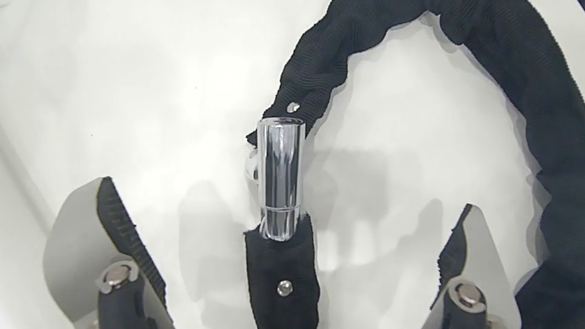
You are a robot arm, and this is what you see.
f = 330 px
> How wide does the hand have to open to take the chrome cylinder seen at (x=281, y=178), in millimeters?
18 millimeters.
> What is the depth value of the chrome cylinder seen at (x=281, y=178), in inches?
5.0 inches.
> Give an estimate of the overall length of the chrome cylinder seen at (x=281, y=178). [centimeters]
5.0 centimeters.
